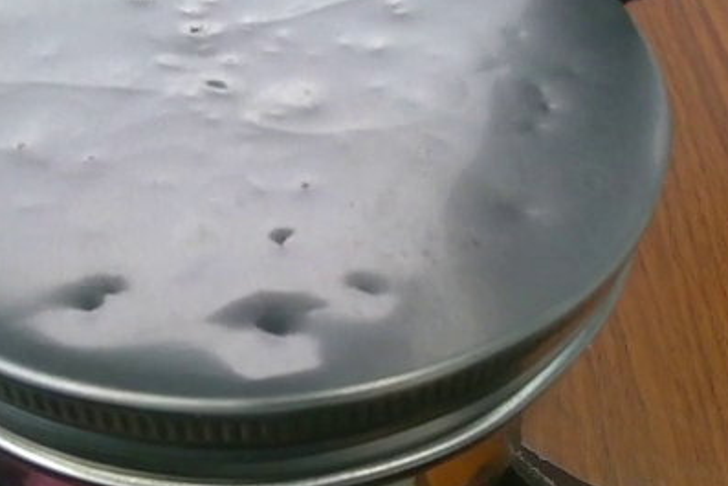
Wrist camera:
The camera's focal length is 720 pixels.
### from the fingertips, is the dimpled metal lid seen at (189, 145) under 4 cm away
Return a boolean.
false

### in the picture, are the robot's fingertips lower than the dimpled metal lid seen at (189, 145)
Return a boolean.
true

